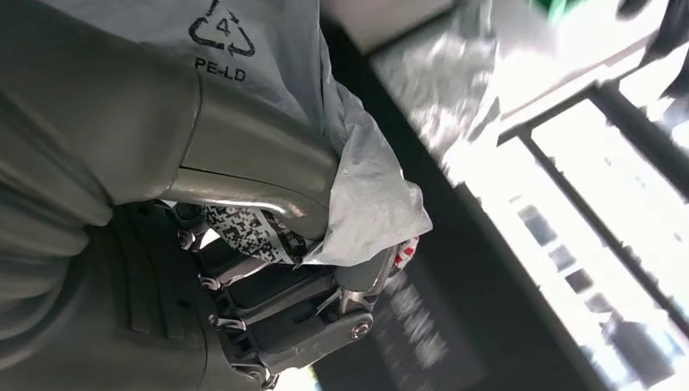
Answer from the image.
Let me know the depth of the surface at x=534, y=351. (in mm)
222
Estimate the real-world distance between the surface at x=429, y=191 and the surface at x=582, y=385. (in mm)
151
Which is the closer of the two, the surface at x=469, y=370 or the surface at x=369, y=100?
surface at x=469, y=370
